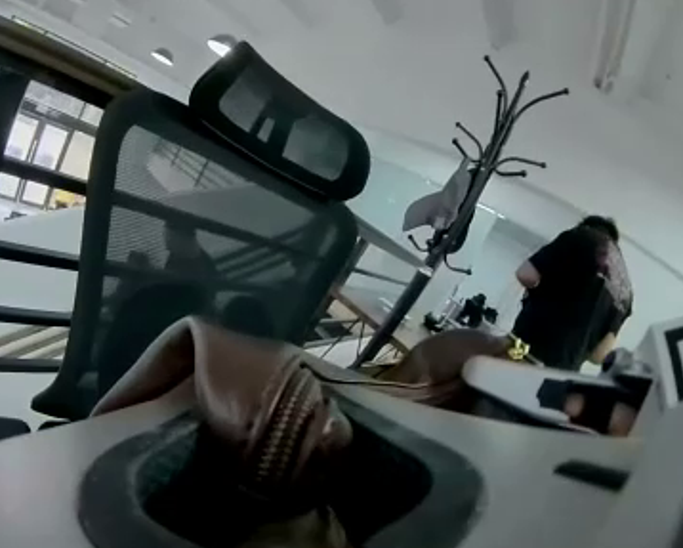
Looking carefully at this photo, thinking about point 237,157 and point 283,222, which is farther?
point 283,222

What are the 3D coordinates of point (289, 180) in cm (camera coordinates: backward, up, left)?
(-48.8, 16.7, 9.0)

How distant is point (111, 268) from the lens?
11.92 inches

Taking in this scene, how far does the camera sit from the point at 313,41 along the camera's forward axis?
3.392 metres

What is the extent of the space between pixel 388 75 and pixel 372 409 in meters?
4.222

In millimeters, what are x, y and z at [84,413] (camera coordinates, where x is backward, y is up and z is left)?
(-325, -241, 389)

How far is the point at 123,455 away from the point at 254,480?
0.141 ft

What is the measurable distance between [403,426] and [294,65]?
15.991 ft

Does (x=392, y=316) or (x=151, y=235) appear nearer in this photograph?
(x=151, y=235)

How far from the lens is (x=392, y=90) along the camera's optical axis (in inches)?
134.70

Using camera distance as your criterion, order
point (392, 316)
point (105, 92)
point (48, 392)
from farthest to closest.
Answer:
point (392, 316)
point (105, 92)
point (48, 392)

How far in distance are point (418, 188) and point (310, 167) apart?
392.6cm

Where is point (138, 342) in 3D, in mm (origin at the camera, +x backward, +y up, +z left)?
(-357, -112, 295)

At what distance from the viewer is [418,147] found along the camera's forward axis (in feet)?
12.138

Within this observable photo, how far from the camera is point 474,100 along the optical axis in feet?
10.351

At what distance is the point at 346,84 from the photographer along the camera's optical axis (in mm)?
3605

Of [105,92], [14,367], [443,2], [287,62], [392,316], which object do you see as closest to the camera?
[105,92]

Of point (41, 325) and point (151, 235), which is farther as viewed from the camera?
point (41, 325)

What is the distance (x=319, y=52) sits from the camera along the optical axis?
3470 millimetres

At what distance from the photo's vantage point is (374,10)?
8.969 ft

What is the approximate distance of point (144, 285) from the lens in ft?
1.128

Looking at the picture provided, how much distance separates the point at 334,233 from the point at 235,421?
0.534m

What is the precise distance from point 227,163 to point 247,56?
0.549 feet
